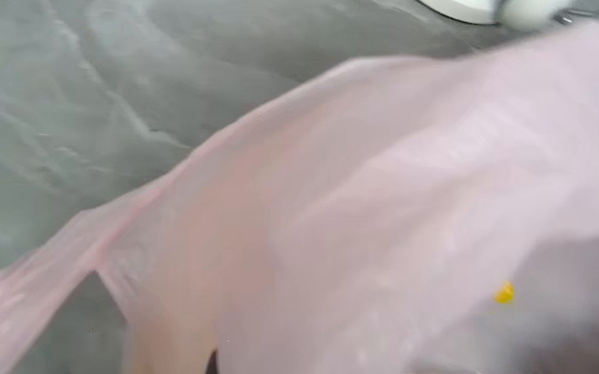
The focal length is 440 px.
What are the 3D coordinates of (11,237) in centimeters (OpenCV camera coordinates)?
(-12.2, 2.0, 17.5)

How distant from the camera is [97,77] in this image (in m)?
0.210

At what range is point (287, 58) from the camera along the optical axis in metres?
0.252

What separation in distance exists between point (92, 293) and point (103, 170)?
51 mm

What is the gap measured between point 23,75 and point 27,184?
0.179ft

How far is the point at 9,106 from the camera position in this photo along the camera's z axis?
19.1cm

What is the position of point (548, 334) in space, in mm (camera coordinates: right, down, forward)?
(106, 58, 220)

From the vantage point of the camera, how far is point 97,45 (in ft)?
0.708

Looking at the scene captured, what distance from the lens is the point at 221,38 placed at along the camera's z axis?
24.2 centimetres

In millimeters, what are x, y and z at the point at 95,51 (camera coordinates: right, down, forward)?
(-109, -67, 214)

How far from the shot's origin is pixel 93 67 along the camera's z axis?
21.1 cm

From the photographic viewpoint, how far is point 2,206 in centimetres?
17.7

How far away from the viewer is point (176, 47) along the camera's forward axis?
23.1 cm

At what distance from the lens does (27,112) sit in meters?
0.193
